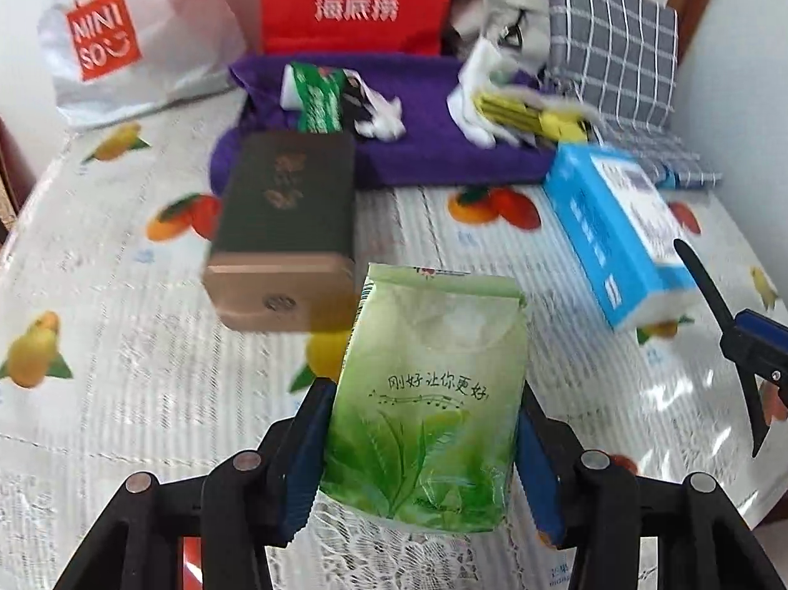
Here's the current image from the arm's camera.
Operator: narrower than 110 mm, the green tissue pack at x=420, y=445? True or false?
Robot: true
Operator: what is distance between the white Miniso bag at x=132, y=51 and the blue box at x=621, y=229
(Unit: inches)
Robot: A straight line from the white Miniso bag at x=132, y=51 to the blue box at x=621, y=229 would be 18.5 in long.
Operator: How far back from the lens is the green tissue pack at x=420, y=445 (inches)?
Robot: The green tissue pack at x=420, y=445 appears at a camera distance of 3.6 in.
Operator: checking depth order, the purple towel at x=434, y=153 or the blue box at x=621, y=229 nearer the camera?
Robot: Looking at the purple towel at x=434, y=153 and the blue box at x=621, y=229, the camera sits closer to the blue box.
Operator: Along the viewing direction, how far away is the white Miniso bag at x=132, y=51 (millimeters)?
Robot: The distance from the camera to the white Miniso bag at x=132, y=51 is 243 mm.
